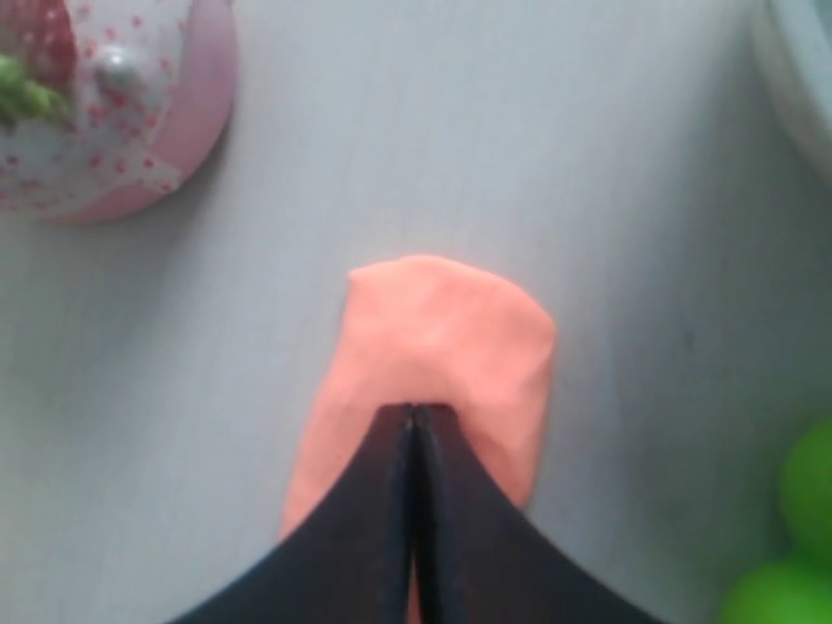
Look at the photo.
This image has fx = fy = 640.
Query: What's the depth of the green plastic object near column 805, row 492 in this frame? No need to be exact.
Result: approximately 4 in
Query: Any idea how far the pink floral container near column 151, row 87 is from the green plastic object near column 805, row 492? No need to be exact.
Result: approximately 5 in
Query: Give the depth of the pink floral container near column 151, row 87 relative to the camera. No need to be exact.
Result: approximately 4 in
